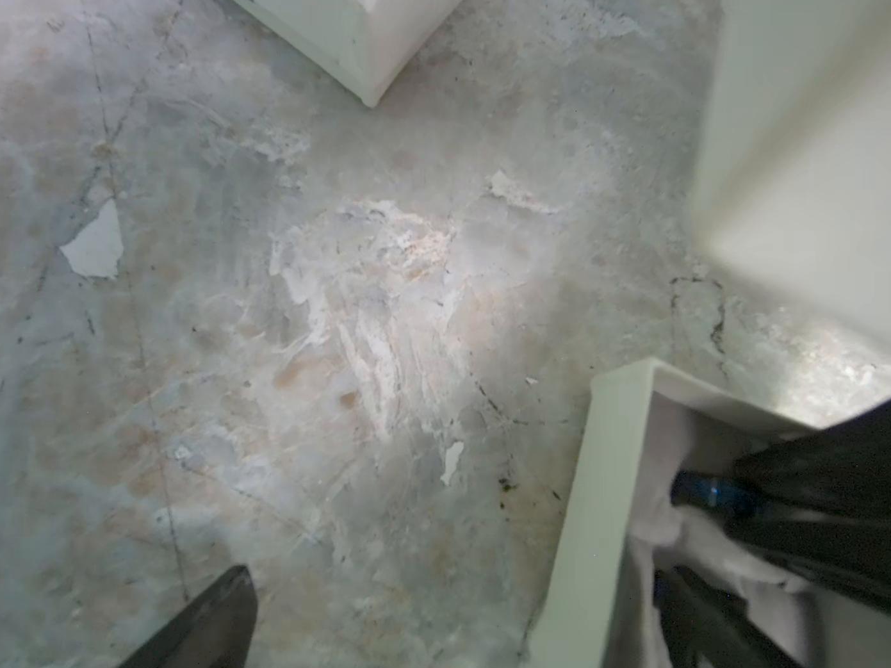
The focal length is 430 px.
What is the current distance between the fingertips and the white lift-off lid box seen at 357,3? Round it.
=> 5 in
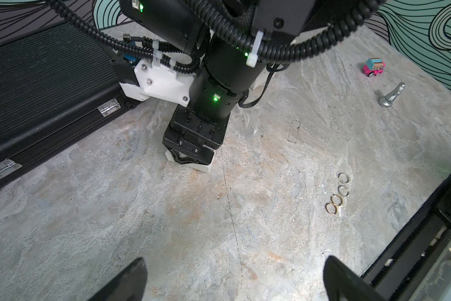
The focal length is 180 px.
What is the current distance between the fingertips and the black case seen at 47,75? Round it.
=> 16 in
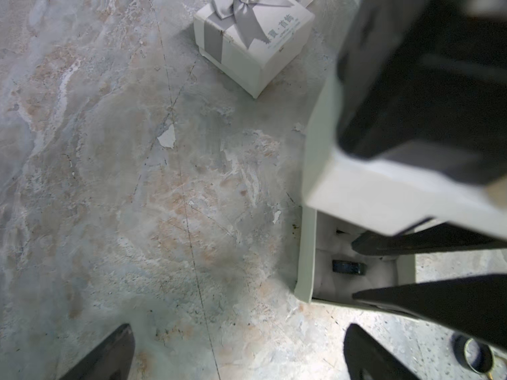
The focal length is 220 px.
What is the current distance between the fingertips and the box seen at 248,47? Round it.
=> 7 in
